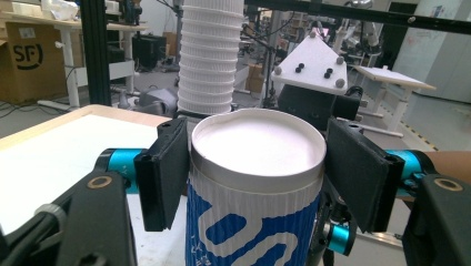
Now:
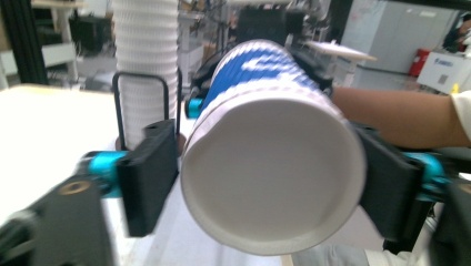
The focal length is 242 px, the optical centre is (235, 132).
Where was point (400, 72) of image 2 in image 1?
[464, 102]
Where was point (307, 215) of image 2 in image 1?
out of view
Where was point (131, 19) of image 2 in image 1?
[196, 67]
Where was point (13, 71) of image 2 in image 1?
[85, 84]
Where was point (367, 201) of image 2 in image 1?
on the gripper
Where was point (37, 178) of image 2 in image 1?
hidden
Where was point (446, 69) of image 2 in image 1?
out of view
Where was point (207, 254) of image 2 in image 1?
out of view
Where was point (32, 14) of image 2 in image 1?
[106, 39]
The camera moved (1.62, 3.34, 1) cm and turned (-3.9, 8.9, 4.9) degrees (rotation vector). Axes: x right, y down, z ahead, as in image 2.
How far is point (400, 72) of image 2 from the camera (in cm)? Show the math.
In image 1: (464, 102)
Lens distortion: small
With the camera's turn undone = (464, 102) rotated by (3.9, -8.9, -4.9) degrees = (400, 74)
Disparity in y = 74 - 72 = 2 px, too small to triangulate
Depth by eye ≈ 541.3 cm
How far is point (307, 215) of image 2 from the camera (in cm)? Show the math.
In image 1: out of view, so can't triangulate
Depth by eye ≈ 8.1 cm
